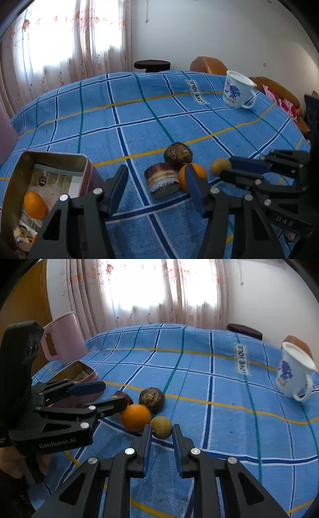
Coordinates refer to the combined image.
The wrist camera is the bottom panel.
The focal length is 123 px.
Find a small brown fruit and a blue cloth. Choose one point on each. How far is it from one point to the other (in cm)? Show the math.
Small brown fruit: pixel (161, 427), depth ≈ 12.2 cm
Blue cloth: pixel (219, 398), depth ≈ 17.8 cm
Offset in the image plane ≈ 9.6 cm
Depth offset = 17.8 - 12.2 = 5.6 cm
Distance = sqrt(offset in the image plane^2 + depth offset^2) = sqrt(9.6^2 + 5.6^2) = 11.1 cm
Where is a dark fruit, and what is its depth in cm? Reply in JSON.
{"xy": [152, 399], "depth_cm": 16.7}
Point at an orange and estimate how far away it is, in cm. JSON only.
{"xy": [136, 417], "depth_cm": 13.8}
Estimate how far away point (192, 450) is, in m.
0.078
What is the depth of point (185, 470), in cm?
6.4
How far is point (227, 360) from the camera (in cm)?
25.5
